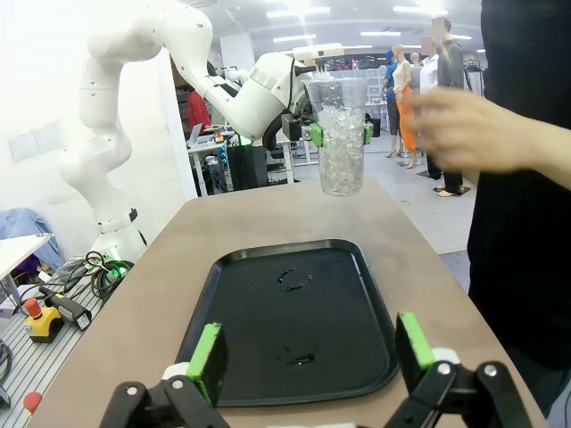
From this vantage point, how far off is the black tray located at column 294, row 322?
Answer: 39.9 cm
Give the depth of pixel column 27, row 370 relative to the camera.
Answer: 49.2 cm
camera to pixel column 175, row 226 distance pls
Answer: 80.9 cm
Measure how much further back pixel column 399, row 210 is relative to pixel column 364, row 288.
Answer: 23.6 cm
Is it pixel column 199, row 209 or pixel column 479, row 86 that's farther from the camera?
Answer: pixel column 479, row 86
